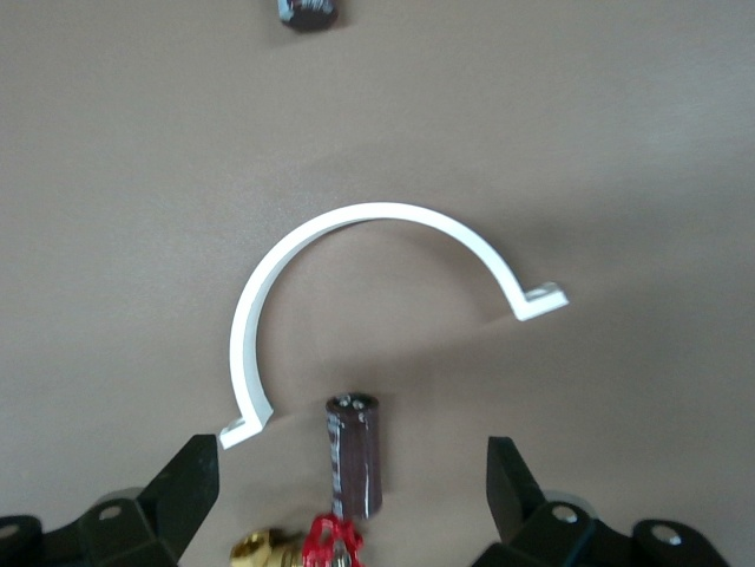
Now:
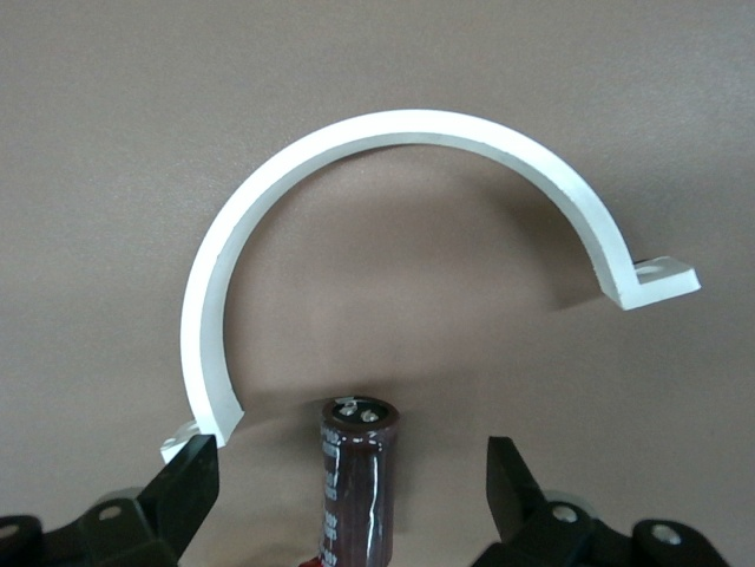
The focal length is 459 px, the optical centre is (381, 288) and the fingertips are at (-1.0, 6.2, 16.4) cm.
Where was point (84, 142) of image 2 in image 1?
[158, 232]
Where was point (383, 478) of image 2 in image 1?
[371, 446]
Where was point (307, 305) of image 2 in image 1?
[312, 332]
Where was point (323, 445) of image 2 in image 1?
[328, 427]
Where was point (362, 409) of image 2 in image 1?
[354, 400]
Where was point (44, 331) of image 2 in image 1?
[133, 362]
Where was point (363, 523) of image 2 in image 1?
[359, 479]
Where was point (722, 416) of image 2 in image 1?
[601, 389]
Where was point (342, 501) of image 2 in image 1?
[343, 465]
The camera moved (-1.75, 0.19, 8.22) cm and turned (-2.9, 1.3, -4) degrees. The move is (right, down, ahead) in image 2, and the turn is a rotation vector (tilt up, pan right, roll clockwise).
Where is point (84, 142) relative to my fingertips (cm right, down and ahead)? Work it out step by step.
In image 1: (158, 232)
Lens distortion: small
Without the rotation = (158, 232) rotated by (2.9, -1.3, 4) degrees = (148, 191)
Parallax in x = 148 - 84 = 64 px
Pixels from centre = 148 - 381 = -233 px
Depth = (focal length * move right - pixels from centre * move ahead) / parallax = (459 * (-1.75) - (-233) * 8.22) / 64 = (-803.25 - (-1915.26)) / 64 = 1112.01 / 64 = 17.4 cm
Right of the camera ~ -11.4 cm
Down from the camera ~ -5.6 cm
Offset = (right, down, depth) - fingertips = (-11.4, -5.6, 17.4) - (-1.0, 6.2, 16.4) = (-10.4, -11.8, 1.0) cm
Would closing now pinch that exact spot? no
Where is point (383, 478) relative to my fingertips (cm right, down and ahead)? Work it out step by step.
In image 1: (371, 446)
Lens distortion: small
Without the rotation = (371, 446) rotated by (2.9, -1.3, 4) degrees = (351, 419)
Parallax in y = 419 - 478 = -59 px
Pixels from centre = 419 - 288 = 131 px
Depth = (focal length * move down - pixels from centre * move ahead) / parallax = (459 * 0.19 - 131 * 8.22) / (-59) = (87.21 - 1076.82) / (-59) = -989.61 / (-59) = 16.8 cm
Right of the camera = (x - centre x) * depth / focal length = (383 - 381) * 16.8 / 459 = 0.1 cm
Down from the camera = (y - centre y) * depth / focal length = (478 - 288) * 16.8 / 459 = 7.0 cm
Offset = (right, down, depth) - fingertips = (0.1, 7.0, 16.8) - (-1.0, 6.2, 16.4) = (1.1, 0.8, 0.4) cm
Would closing now pinch that exact spot? yes
